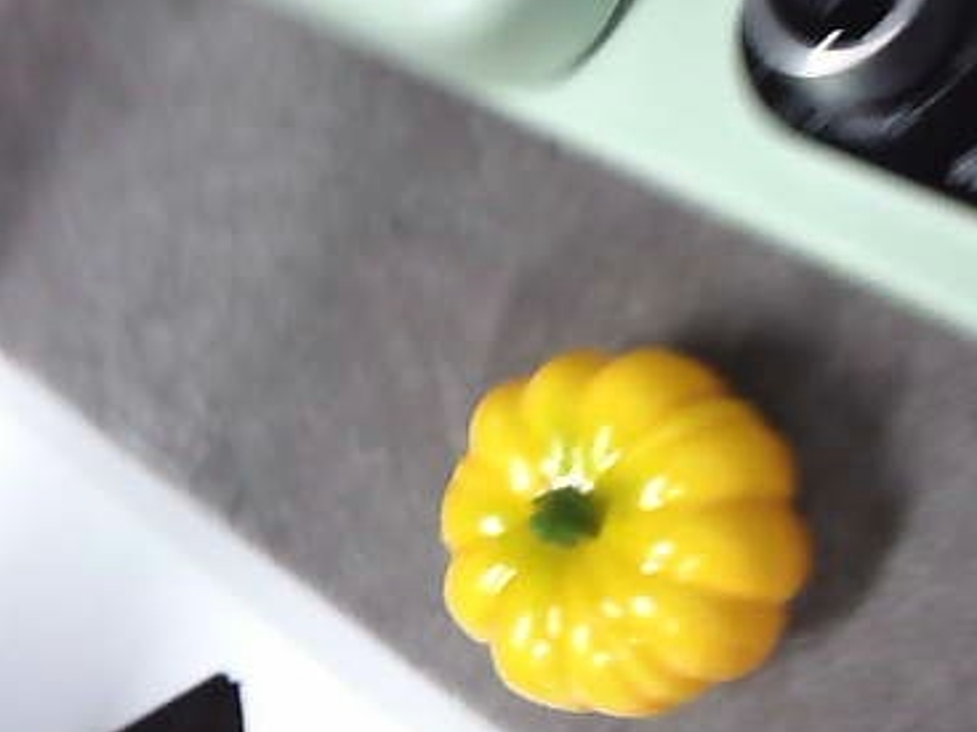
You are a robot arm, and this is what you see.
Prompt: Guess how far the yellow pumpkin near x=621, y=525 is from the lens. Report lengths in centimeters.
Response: The depth is 24.1 cm.

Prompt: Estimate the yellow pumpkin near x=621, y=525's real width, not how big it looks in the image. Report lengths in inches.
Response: 3.1 in

